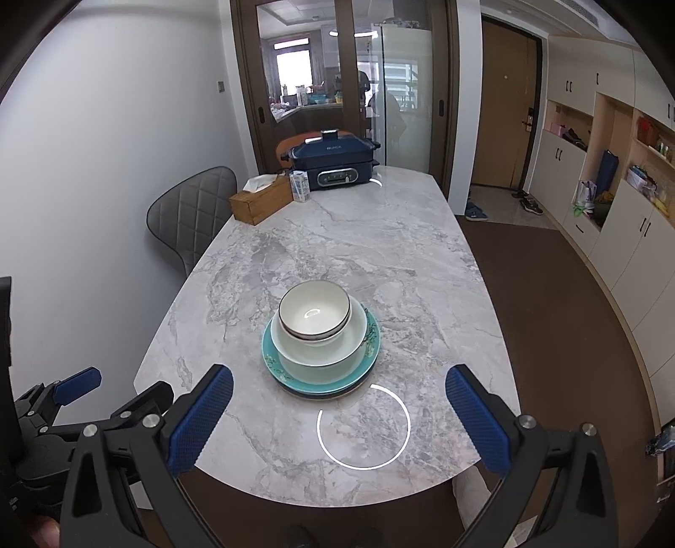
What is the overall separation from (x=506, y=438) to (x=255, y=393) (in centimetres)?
44.8

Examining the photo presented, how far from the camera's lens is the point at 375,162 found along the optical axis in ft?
3.27

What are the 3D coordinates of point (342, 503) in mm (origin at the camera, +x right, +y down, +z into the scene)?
(6, 319, 294)

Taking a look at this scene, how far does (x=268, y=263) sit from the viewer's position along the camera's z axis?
0.69 metres

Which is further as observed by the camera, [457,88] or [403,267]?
[457,88]

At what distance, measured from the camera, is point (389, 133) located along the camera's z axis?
76.97 inches

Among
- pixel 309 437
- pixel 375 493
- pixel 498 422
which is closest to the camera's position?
pixel 498 422

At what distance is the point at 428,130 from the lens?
189.9 cm

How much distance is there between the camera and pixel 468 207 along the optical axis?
2375 mm

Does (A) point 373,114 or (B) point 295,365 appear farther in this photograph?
(A) point 373,114

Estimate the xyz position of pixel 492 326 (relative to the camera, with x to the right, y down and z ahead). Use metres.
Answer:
(0.336, 0.076, 0.491)

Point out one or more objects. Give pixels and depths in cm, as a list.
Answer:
- larger white bowl (325,354): 40.0 cm
- dark blue electric cooker (333,162): 89.9 cm
- teal plate (363,363): 42.9 cm

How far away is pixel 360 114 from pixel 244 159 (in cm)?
104.3

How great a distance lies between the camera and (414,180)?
3.374 feet

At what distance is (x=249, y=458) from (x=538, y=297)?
6.723 feet

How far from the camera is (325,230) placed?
0.77 metres

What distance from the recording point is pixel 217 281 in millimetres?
659

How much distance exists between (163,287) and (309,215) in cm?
85.9
